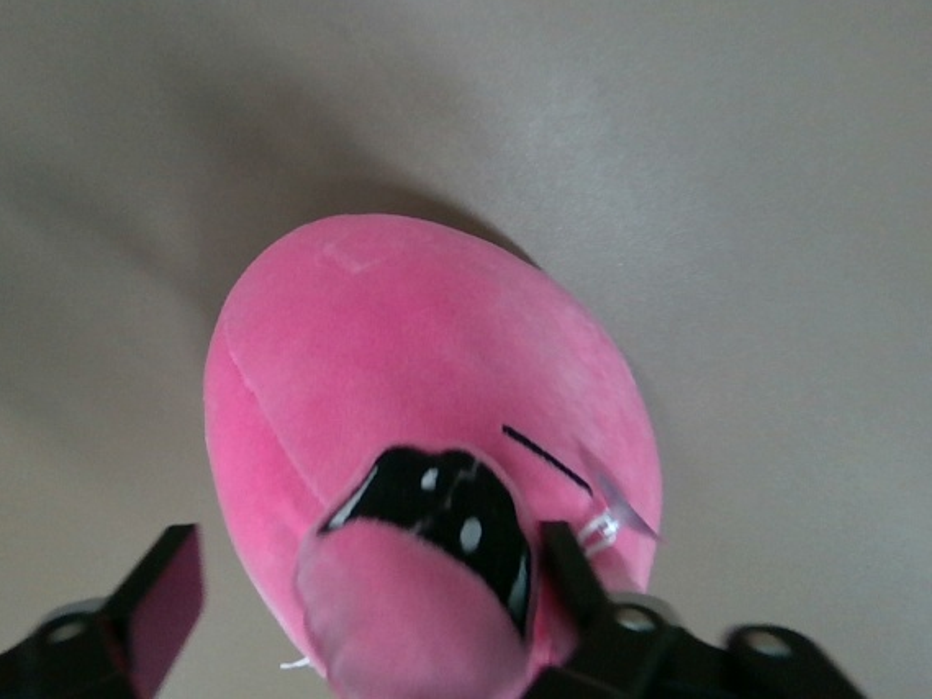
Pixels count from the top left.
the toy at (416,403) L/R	right
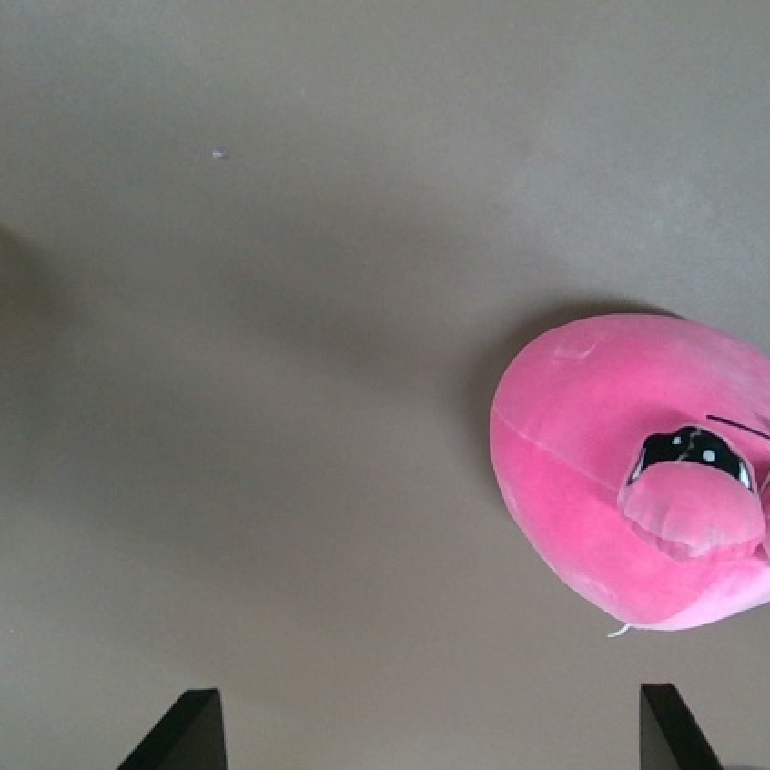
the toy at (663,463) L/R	right
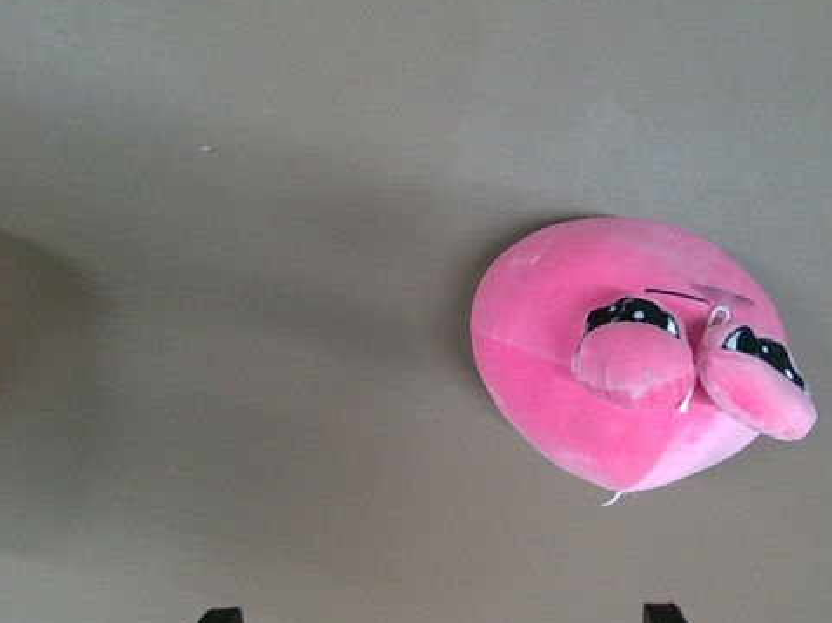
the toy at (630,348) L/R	right
